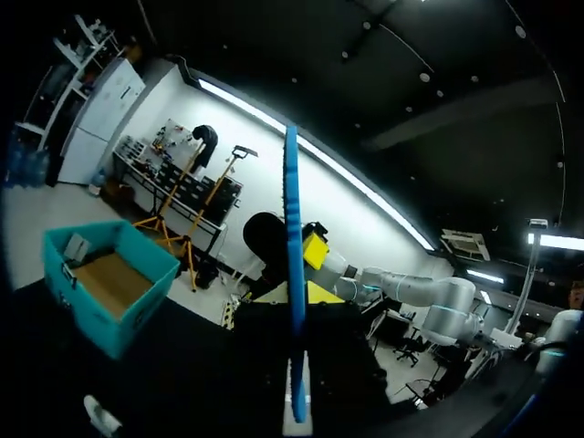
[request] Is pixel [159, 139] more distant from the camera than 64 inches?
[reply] Yes
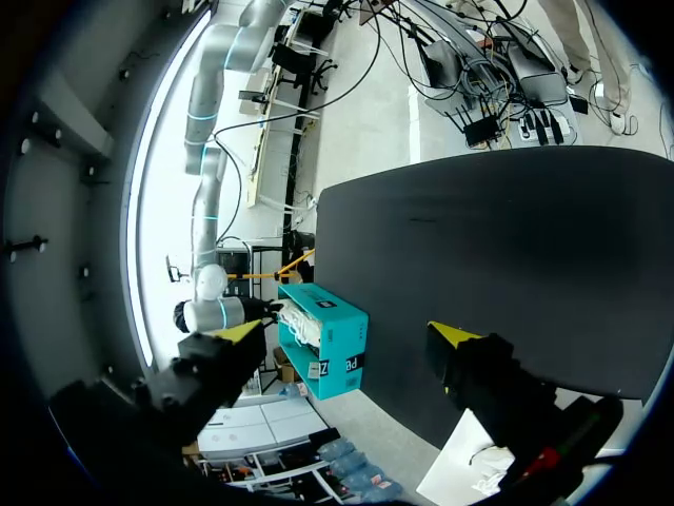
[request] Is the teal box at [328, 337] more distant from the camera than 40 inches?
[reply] No
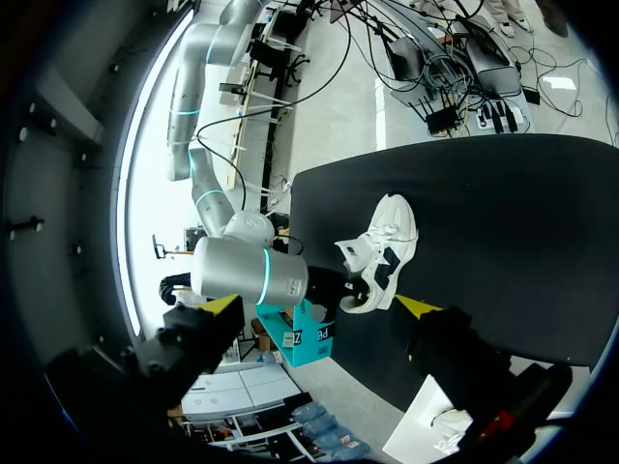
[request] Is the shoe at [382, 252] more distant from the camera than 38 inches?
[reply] No
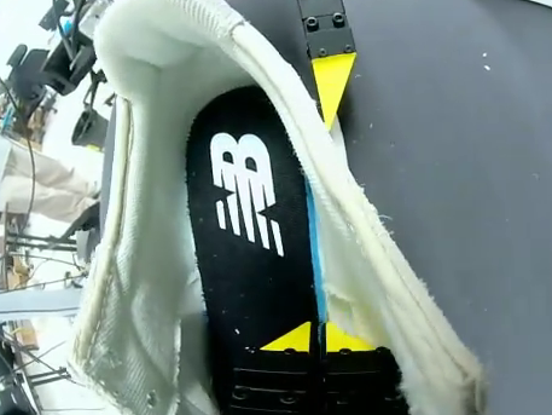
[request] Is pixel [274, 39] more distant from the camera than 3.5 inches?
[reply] Yes
